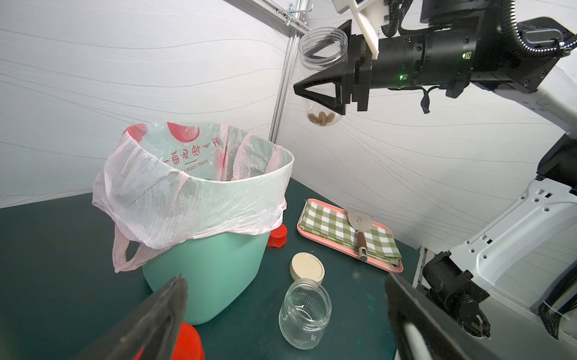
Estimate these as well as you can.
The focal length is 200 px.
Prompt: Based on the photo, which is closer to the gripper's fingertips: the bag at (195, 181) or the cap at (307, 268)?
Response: The bag

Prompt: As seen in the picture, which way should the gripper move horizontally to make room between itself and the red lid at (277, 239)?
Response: Right

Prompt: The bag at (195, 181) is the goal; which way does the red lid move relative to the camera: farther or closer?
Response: Closer

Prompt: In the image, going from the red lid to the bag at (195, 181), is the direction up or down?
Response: Up

